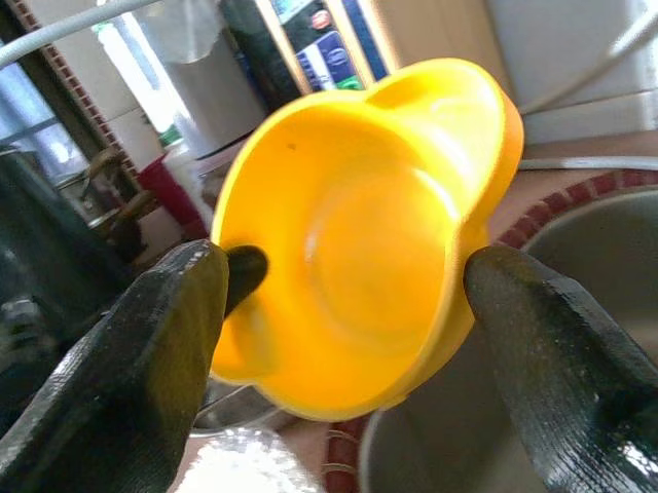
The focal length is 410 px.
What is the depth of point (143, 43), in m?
0.48
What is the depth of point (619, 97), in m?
0.36
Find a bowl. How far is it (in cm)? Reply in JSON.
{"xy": [370, 258], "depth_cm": 16.9}
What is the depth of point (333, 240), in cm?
18.1
